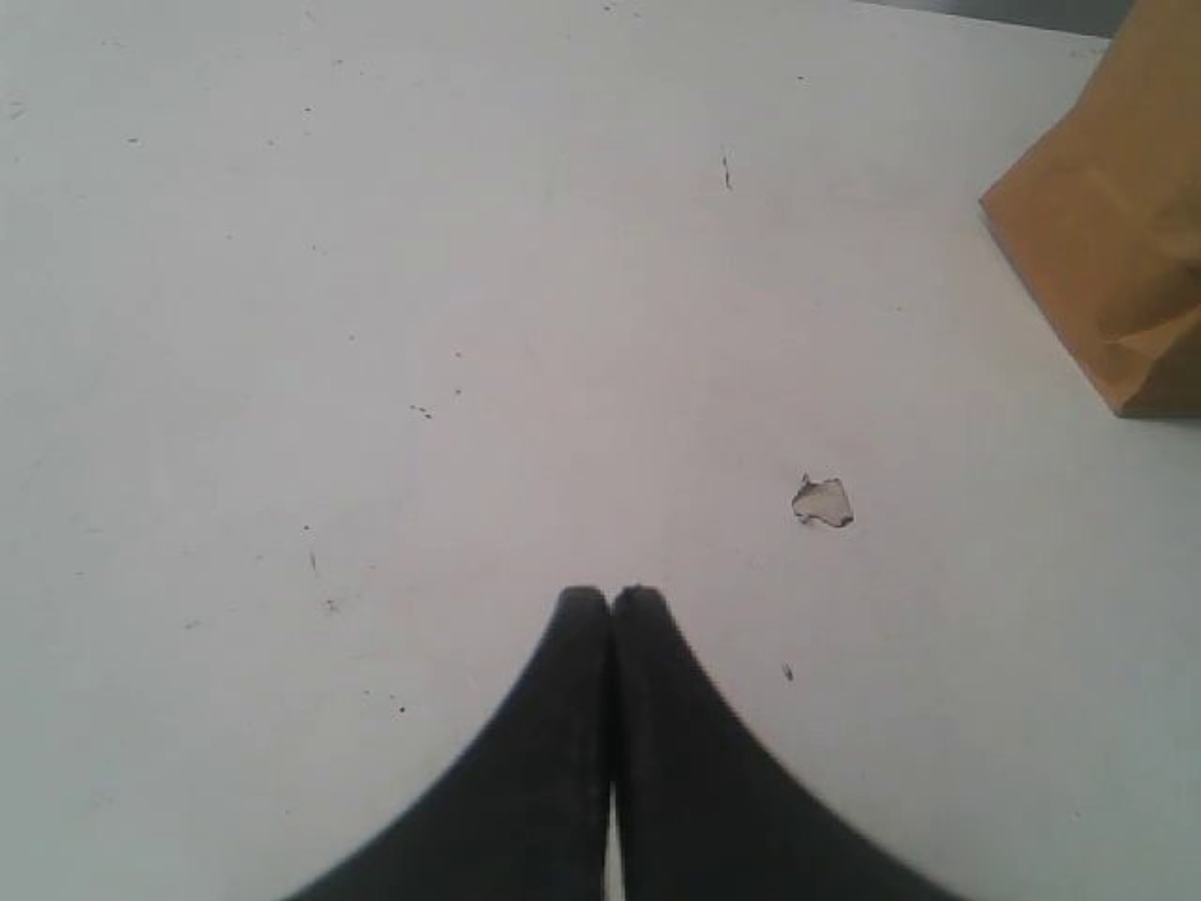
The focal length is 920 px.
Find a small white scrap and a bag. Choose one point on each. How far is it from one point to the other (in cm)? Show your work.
Small white scrap: at (822, 502), depth ≈ 31.5 cm
Bag: at (1094, 216), depth ≈ 36.5 cm
Difference in the image plane ≈ 15.9 cm
Depth difference = 36.5 − 31.5 = 5.0 cm
Distance = √(difference in the image plane² + depth difference²) = √(15.9² + 5.0²) = 16.7 cm
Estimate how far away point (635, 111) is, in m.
0.50
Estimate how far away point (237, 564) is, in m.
0.27
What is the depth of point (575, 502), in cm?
30.1
